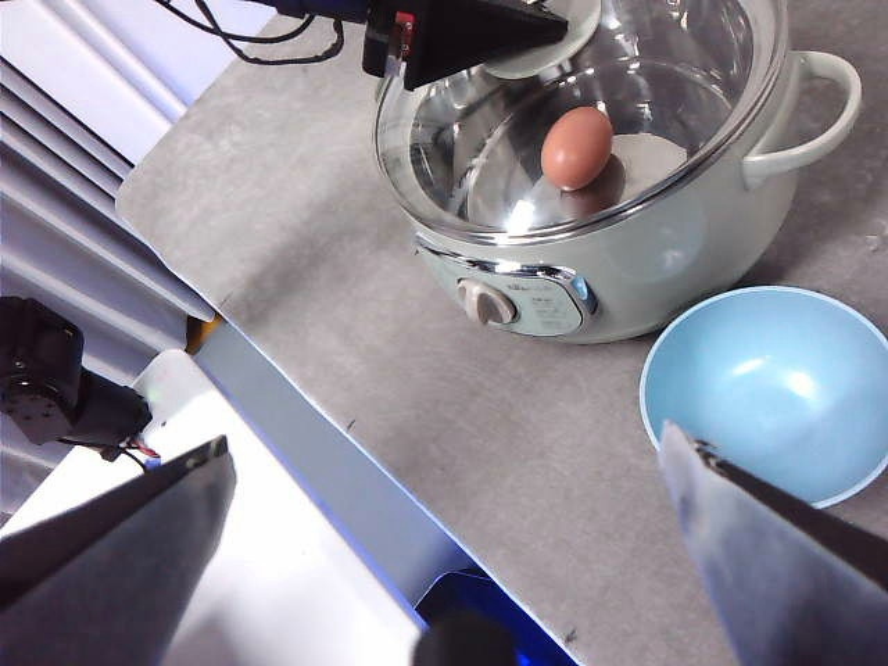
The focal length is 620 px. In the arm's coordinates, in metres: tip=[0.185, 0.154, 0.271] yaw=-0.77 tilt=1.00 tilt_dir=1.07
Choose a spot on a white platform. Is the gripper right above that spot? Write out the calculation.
White platform: pixel (279, 557)
Where the gripper would land: (631, 629)
Offset right in the picture ≈ -0.243 m
Offset up in the picture ≈ 0.058 m
Picture right, in the arm's axes = (cos(yaw), sin(yaw)) = (cos(-0.77), sin(-0.77)) = (0.718, -0.696)
Picture up, in the arm's axes = (-sin(yaw), cos(yaw)) = (0.696, 0.718)
Move = offset right × picture right + offset up × picture up = -0.243 × (0.718, -0.696) + 0.058 × (0.696, 0.718) = (-0.134, 0.211) m
Target = tip + move = (0.185, 0.154) + (-0.134, 0.211) = (0.051, 0.365) m
Length of the move = √((-0.134)² + 0.211²) = 0.250 m
Lined up (within 0.02 m)? 0.250 ≥ 0.02, so no
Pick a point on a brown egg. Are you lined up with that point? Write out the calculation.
Brown egg: pixel (576, 147)
Where the gripper would land: (631, 629)
Offset right in the picture ≈ 0.017 m (measured in the arm's xy plane; from this camera angle, the point appears left of the landing spot)
Offset up in the picture ≈ 0.264 m
Picture right, in the arm's axes = (cos(yaw), sin(yaw)) = (cos(-0.77), sin(-0.77)) = (0.718, -0.696)
Picture up, in the arm's axes = (-sin(yaw), cos(yaw)) = (0.696, 0.718)
Move = offset right × picture right + offset up × picture up = 0.017 × (0.718, -0.696) + 0.264 × (0.696, 0.718) = (0.196, 0.178) m
Target = tip + move = (0.185, 0.154) + (0.196, 0.178) = (0.381, 0.332) m
Length of the move = √(0.196² + 0.178²) = 0.265 m
Lined up (within 0.02 m)? 0.265 ≥ 0.02, so no
